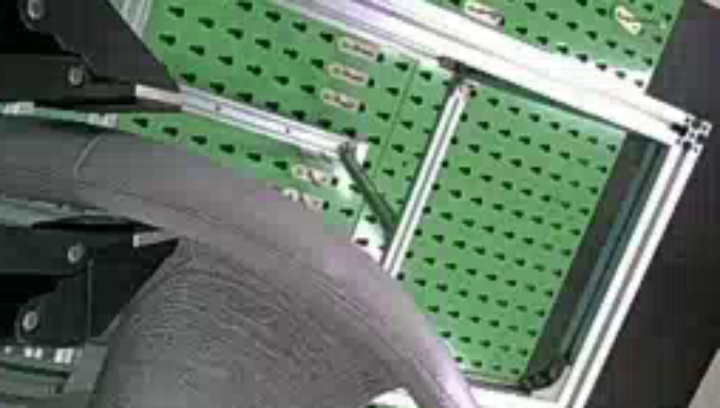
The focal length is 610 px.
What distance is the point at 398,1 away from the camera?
11.17 inches

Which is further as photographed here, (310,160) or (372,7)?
(310,160)

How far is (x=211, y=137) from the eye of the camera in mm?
1117

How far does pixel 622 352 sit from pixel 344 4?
1.513m

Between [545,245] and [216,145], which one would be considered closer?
[216,145]

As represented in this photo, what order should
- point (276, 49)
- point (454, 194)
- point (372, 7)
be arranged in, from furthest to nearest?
point (454, 194), point (276, 49), point (372, 7)

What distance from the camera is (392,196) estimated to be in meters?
1.211

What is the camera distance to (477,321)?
1.336 m

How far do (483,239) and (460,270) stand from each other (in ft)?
0.268

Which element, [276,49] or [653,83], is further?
[653,83]

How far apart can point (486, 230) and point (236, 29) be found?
63.2 centimetres

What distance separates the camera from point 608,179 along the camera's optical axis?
132.0cm

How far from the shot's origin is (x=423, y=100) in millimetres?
1165

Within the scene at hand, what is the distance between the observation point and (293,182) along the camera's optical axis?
45.96 inches

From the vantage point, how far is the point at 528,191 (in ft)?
4.144

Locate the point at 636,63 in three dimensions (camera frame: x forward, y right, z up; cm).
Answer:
(121.8, 58.3, 29.5)

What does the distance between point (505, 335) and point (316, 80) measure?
702 millimetres

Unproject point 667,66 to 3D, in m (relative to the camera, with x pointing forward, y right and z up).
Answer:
(1.311, 0.703, 0.313)

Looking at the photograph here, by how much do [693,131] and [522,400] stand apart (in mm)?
196

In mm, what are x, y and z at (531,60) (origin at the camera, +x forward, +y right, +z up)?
(305, 89, 74)

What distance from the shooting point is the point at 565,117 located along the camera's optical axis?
48.32 inches

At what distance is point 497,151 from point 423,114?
0.177 meters

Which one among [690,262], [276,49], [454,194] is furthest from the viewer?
[690,262]
